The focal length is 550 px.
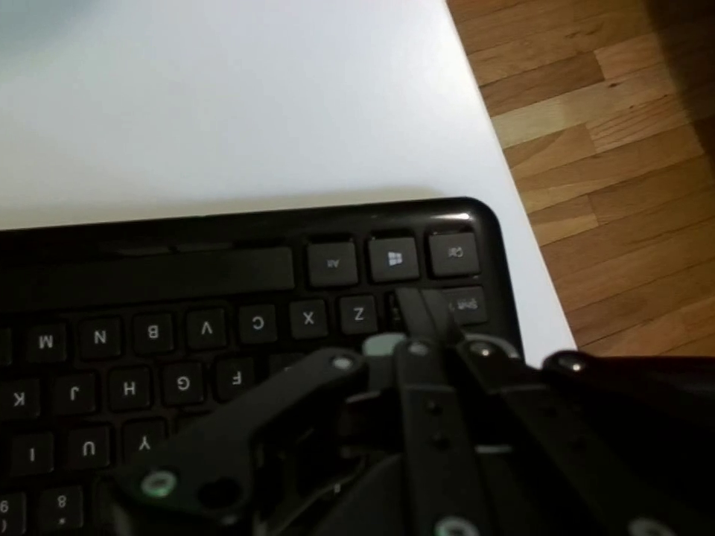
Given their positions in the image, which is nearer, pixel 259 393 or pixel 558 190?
pixel 259 393

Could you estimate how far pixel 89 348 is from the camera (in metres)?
0.190

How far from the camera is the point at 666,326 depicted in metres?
1.046

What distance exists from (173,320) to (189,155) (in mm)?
71

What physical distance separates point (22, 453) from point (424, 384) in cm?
15.3

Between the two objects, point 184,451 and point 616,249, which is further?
point 616,249

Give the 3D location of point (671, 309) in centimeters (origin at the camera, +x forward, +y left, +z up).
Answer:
(105.0, -57.2, -7.6)

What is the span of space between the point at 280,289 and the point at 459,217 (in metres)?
0.077

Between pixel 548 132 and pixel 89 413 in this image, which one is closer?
pixel 89 413

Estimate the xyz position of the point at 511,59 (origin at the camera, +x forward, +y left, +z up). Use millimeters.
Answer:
(1055, -286, 393)

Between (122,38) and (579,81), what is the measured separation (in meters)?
1.023

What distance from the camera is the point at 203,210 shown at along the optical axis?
8.65 inches

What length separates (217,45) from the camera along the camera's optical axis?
23.1 centimetres

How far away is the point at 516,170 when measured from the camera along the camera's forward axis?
40.62 inches

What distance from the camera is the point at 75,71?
22.1 centimetres

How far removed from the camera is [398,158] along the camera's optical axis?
0.234 m

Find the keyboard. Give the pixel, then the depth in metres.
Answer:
(147,279), 0.197 metres

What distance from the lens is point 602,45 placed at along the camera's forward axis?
1086mm
